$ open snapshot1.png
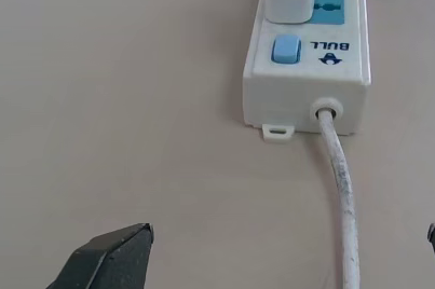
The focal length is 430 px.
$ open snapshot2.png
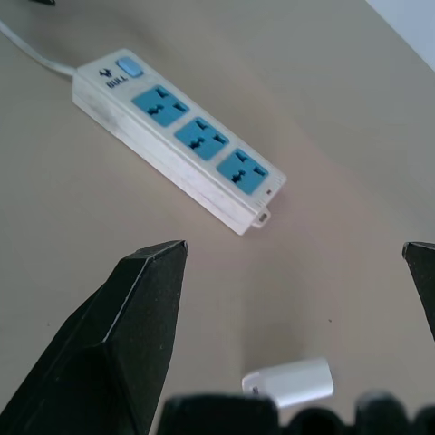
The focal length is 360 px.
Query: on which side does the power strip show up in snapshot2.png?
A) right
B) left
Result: B)
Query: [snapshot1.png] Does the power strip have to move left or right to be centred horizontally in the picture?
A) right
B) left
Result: B)
